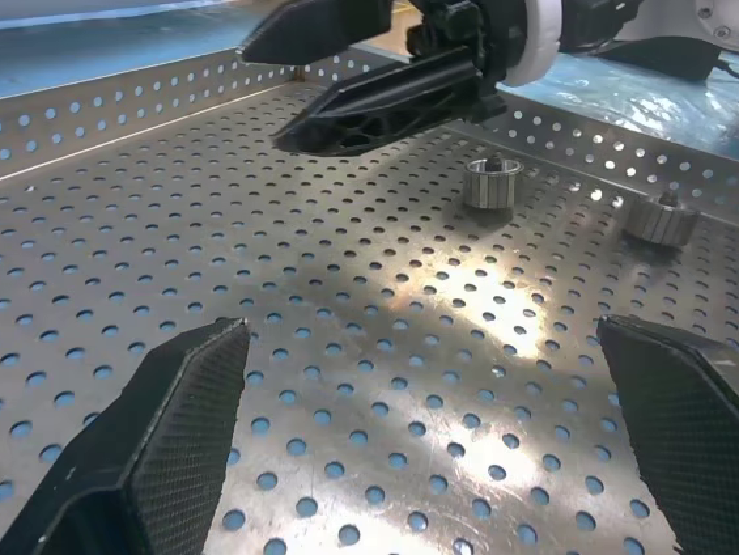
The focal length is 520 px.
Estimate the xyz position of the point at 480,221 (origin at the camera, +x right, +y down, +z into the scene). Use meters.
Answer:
(0.064, -0.032, 0.297)

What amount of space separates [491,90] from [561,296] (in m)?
0.103

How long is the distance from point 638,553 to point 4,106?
0.339 metres

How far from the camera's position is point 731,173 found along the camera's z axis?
336 millimetres

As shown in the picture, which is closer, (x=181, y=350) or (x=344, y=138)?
(x=181, y=350)

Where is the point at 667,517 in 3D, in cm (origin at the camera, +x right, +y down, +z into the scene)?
(4.6, 3.7, 7.7)

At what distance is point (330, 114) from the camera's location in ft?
0.585

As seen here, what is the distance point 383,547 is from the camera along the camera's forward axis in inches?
5.54

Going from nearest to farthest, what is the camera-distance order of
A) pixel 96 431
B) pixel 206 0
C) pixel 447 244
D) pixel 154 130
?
pixel 96 431, pixel 447 244, pixel 154 130, pixel 206 0

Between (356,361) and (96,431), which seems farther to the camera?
(356,361)

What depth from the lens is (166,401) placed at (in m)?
0.069

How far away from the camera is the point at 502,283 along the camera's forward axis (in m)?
0.251

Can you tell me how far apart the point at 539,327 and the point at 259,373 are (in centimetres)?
12.2

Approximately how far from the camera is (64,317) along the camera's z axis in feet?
0.648

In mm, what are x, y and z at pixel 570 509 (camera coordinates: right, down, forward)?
(62, 72, 155)

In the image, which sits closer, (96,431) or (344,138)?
(96,431)

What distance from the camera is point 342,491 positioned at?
0.502 ft

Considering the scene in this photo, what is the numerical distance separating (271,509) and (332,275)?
0.116m

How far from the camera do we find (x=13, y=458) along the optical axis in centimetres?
14.9

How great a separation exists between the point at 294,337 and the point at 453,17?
0.136m

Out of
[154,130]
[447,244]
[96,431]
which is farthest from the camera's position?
[154,130]

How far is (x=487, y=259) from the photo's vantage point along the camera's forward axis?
269mm

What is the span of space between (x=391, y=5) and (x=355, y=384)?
162 mm
